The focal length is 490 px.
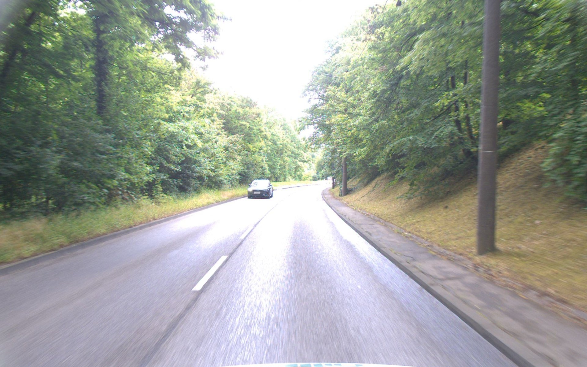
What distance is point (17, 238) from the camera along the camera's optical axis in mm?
9553

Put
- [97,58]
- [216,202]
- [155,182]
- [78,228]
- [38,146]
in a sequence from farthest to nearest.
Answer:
[216,202] → [155,182] → [97,58] → [38,146] → [78,228]

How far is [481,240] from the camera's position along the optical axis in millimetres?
8877

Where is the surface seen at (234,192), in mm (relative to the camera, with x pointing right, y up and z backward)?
(-5109, -898, -39602)

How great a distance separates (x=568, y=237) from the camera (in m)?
8.13

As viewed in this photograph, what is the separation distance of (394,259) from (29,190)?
29.4ft

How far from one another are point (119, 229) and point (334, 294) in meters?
8.70

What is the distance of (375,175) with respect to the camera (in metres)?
35.6

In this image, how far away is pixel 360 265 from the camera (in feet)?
30.0

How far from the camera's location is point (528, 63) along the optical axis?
11.9 meters

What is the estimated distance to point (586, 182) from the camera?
9487 mm

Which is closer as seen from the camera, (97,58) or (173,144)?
(97,58)

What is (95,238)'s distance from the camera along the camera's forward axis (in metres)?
11.9

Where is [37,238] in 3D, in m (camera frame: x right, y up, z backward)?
(-5.26, -1.11, -9.95)

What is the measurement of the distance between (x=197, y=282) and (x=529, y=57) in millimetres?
9249

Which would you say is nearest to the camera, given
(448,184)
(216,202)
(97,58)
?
(448,184)

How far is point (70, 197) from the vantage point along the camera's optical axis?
13589mm

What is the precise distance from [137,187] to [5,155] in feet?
32.7

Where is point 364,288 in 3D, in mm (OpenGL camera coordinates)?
(942, -1469, -7041)

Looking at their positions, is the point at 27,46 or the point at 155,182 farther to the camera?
the point at 155,182

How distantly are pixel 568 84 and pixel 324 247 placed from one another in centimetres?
619

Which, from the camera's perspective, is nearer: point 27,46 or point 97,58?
point 27,46

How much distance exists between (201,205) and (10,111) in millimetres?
13168
